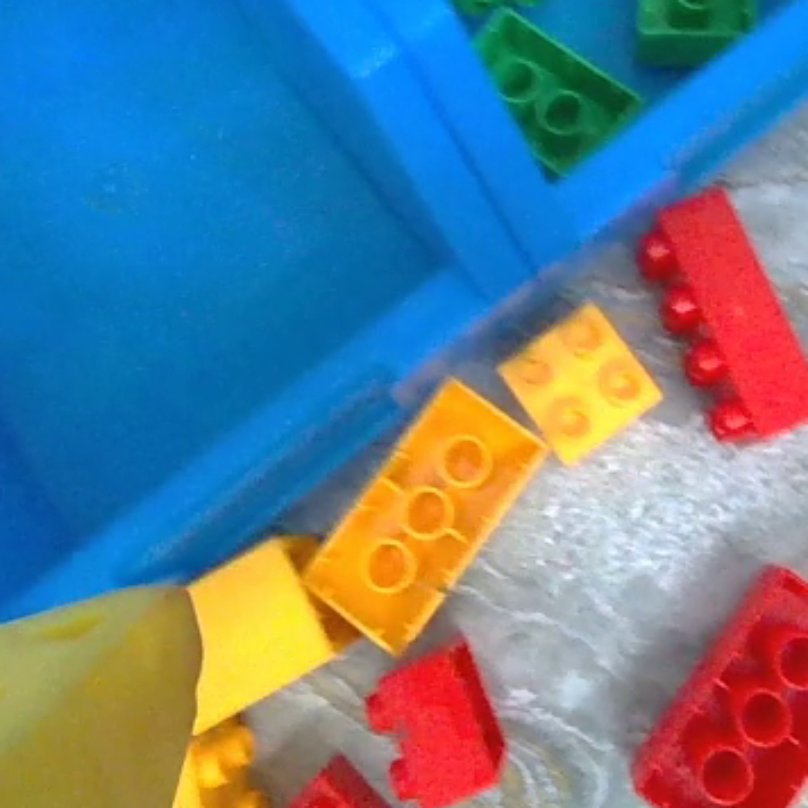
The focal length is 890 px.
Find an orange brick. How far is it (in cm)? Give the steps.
Pixel: (425, 514)
Edge pixels: (348, 619), (502, 411)
Apparent size = √((502 - 348)² + (619 - 411)²) = 259 px
Real size ≈ 6.4 cm
Depth = focal length × real size / apparent size = 890 × 6.4 / 259 = 22.0 cm
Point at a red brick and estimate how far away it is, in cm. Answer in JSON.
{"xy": [759, 702], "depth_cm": 21.4}
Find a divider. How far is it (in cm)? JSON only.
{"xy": [396, 71], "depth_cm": 15.7}
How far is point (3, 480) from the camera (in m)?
0.235
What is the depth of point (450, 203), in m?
0.180
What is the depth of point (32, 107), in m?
0.275
